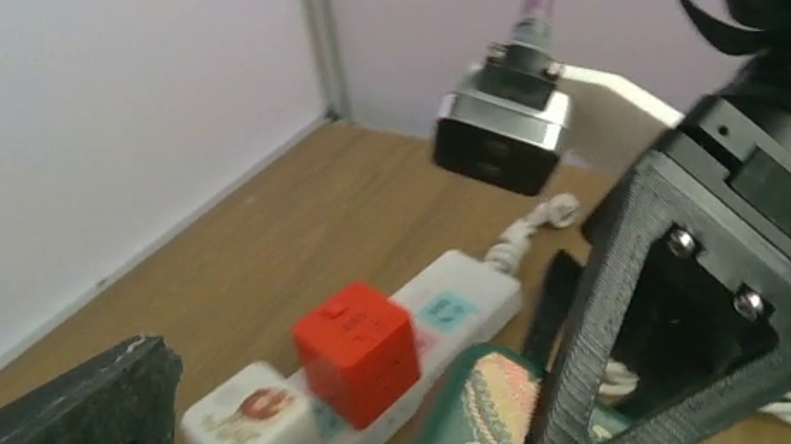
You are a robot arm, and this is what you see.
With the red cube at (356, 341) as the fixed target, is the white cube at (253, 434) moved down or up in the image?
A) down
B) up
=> B) up
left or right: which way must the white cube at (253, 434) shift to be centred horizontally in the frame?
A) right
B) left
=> A) right
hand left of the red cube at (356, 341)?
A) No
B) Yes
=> A) No
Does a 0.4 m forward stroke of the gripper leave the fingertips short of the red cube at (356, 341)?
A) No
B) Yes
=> A) No
